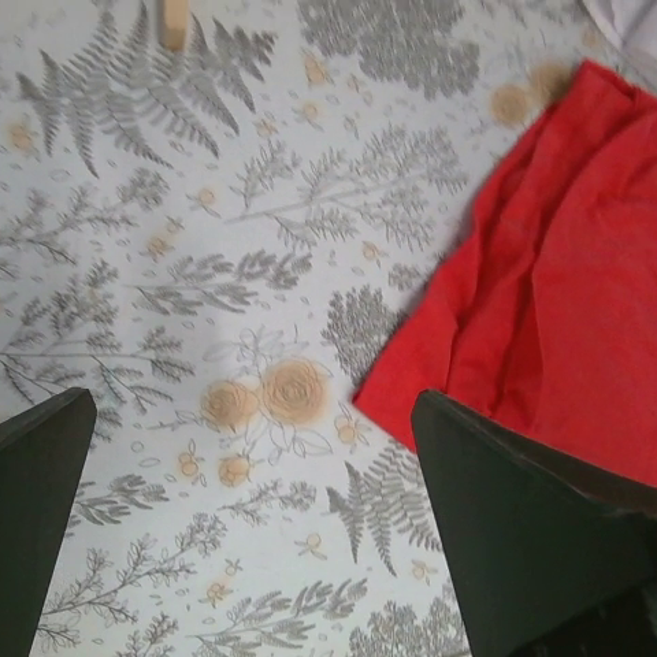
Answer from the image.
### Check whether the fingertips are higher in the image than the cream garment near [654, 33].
no

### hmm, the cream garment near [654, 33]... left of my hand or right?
right

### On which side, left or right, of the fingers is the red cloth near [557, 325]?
right

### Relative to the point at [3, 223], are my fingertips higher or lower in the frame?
lower

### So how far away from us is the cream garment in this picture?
382 mm

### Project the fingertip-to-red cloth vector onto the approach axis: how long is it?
140 mm

